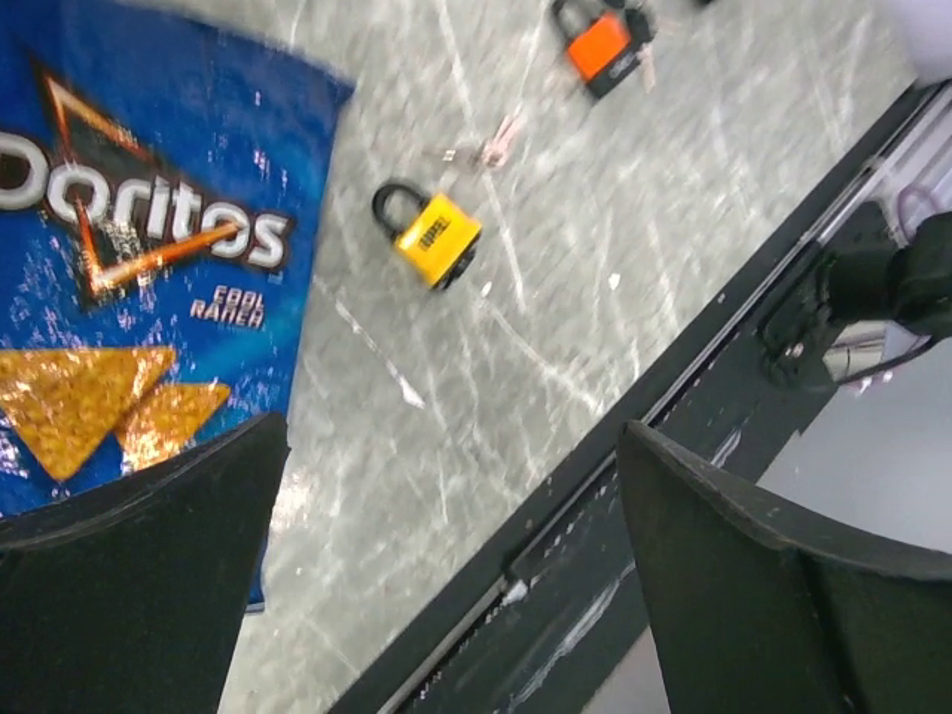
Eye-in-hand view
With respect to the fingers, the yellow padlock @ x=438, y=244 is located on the left.
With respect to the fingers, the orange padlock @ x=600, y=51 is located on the right.
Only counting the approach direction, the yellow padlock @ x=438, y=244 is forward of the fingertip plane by nineteen centimetres.
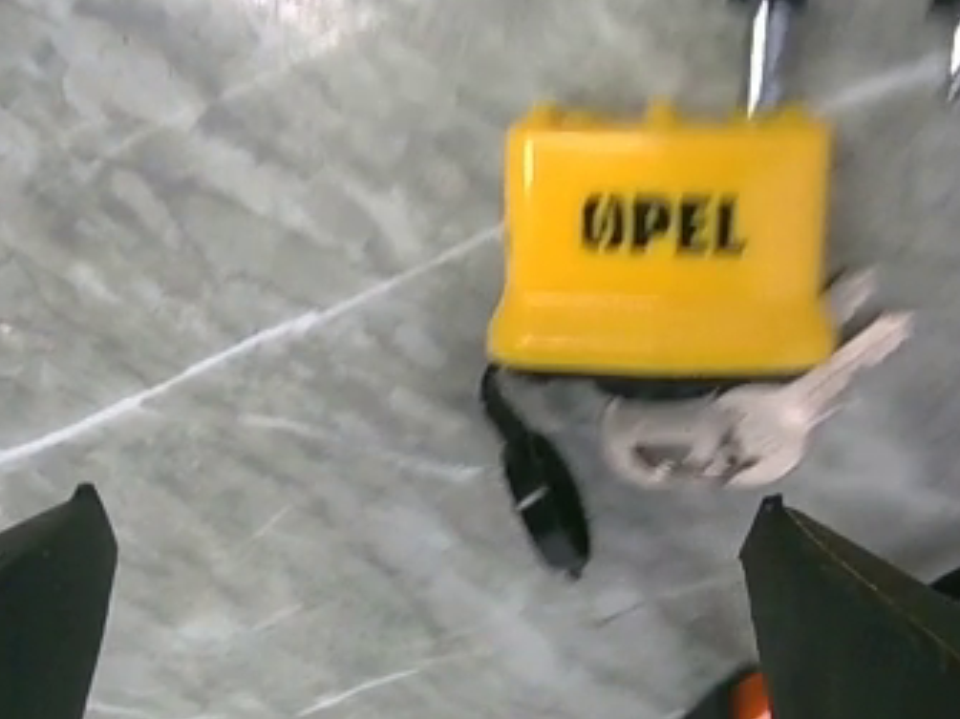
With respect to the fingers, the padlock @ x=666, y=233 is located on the right.
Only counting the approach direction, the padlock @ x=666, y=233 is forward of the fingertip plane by three centimetres.
